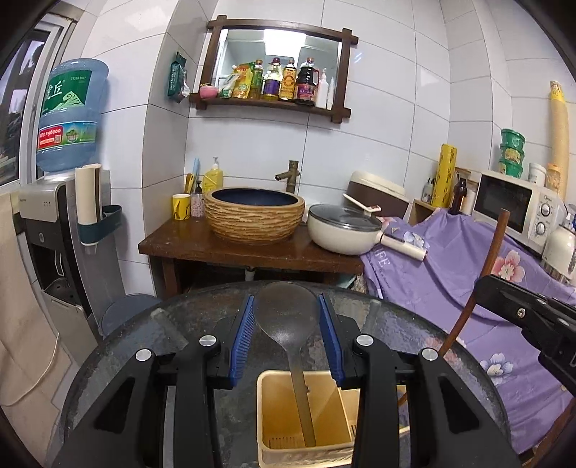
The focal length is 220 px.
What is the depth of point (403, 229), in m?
0.77
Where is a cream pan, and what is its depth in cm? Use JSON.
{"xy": [346, 230], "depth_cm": 69.2}
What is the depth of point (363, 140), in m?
1.00
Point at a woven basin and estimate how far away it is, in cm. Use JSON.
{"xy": [254, 216], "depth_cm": 66.9}
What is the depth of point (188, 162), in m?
0.98
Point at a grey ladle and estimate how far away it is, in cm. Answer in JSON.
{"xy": [288, 326], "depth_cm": 10.7}
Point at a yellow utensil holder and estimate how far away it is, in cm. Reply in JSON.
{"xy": [274, 403], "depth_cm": 16.3}
